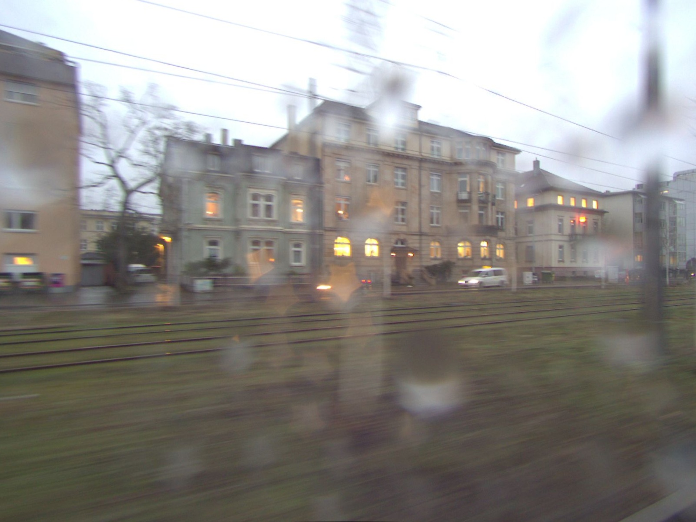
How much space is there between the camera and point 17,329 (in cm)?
1048

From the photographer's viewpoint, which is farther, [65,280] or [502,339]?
[65,280]

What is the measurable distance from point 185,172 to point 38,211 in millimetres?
10496

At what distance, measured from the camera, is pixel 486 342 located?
8289 mm

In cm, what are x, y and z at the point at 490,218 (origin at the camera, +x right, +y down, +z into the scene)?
(1788, -517, 5351)

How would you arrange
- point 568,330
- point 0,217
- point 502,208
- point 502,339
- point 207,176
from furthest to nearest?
1. point 502,208
2. point 207,176
3. point 0,217
4. point 568,330
5. point 502,339

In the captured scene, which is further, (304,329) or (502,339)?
(304,329)

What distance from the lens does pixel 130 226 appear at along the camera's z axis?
30928 mm

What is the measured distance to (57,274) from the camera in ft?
96.3

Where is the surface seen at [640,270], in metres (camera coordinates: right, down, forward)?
(5.21, 0.16, 7.57)

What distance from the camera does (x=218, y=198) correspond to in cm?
3667

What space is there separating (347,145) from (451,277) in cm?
4271

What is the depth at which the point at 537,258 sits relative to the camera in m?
60.8

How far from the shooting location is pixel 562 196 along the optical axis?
6085 centimetres

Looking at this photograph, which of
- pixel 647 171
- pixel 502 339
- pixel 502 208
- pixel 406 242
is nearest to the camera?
pixel 647 171

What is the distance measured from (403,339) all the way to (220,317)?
6.51m

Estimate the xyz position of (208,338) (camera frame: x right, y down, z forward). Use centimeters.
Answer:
(-286, 154, 880)

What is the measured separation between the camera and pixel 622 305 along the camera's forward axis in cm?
1496

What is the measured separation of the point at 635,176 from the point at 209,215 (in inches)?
1305

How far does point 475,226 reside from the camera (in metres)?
48.8

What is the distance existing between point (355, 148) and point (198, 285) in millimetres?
30101

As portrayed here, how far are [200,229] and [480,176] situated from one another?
32.3 metres

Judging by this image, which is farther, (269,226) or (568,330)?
(269,226)
